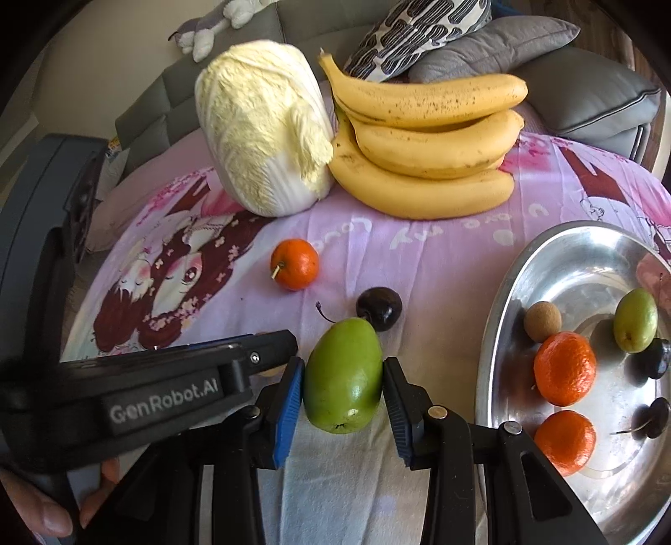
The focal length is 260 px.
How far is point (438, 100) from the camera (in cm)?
14.3
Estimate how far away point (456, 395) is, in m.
0.126
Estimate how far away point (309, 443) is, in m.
0.134
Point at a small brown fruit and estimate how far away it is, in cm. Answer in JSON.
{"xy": [544, 317], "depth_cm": 11.2}
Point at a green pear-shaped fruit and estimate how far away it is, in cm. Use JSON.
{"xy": [343, 371], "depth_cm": 10.4}
